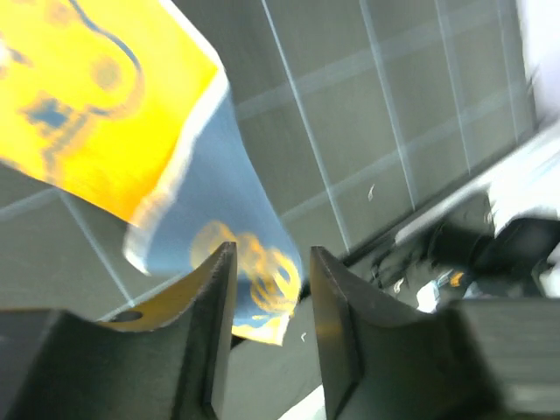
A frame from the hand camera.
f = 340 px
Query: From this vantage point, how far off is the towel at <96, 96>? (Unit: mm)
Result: 257 mm.
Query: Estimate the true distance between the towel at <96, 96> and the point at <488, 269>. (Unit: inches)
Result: 15.1 in.
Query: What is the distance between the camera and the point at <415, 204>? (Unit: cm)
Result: 41.5 cm.
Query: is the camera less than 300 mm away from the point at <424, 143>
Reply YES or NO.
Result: NO.
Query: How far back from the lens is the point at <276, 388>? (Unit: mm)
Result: 365 mm.
